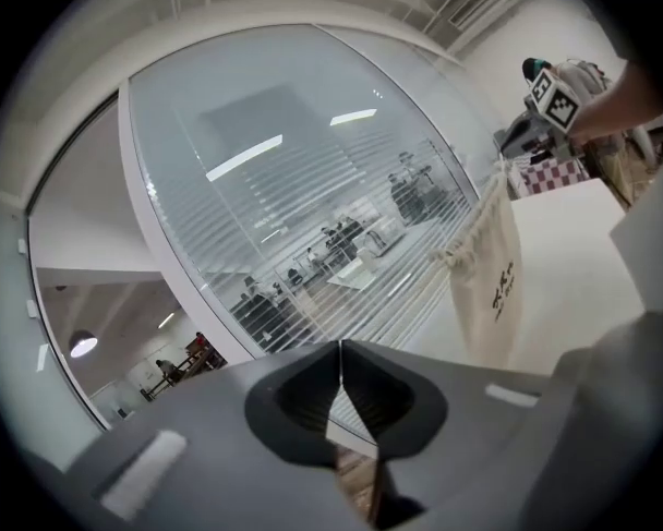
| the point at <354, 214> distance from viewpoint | 447mm |
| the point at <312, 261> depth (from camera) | 408mm |
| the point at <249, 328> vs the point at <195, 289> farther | the point at <249, 328> |
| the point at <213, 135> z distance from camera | 328mm |
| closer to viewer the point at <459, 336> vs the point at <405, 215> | the point at <459, 336> |
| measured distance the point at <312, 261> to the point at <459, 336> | 432mm |
